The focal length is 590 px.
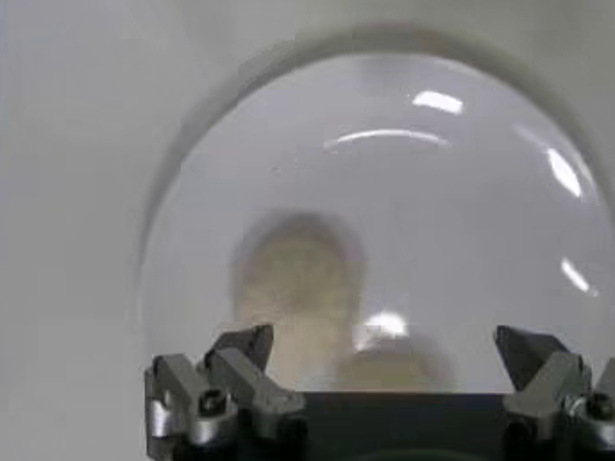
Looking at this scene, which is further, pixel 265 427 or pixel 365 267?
pixel 365 267

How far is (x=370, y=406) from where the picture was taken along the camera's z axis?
16.4cm

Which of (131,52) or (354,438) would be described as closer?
(354,438)

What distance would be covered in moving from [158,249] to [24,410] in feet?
0.446

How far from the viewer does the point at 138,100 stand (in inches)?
15.15

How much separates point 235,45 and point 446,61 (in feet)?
0.450

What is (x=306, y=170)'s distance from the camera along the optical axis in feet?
1.262

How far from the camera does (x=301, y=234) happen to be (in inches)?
15.26

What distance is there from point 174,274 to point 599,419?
0.275m

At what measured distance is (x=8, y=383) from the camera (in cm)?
39.0

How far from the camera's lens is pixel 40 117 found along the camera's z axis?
38.2cm

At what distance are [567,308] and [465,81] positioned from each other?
0.564 ft

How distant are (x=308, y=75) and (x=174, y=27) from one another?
9.5cm

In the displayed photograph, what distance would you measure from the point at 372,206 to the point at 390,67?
0.298ft

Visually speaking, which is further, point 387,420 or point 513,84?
point 513,84

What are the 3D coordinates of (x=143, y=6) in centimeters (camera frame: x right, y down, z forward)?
(-10.4, -14.3, 38.2)

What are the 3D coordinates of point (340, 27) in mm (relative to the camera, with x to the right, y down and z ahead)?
(22, -136, 390)

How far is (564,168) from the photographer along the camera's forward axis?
0.383m

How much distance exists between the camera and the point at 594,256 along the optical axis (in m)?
0.392

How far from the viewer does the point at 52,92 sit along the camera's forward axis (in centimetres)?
38.2

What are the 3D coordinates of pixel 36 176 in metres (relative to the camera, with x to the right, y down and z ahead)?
(-0.168, -0.035, 0.384)
